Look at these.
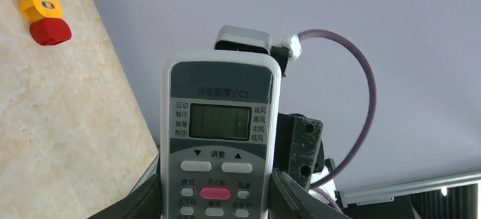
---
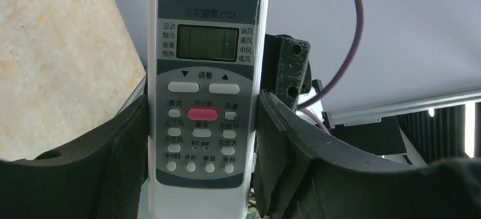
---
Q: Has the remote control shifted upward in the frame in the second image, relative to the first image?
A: yes
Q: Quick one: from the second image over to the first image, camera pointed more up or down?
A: up
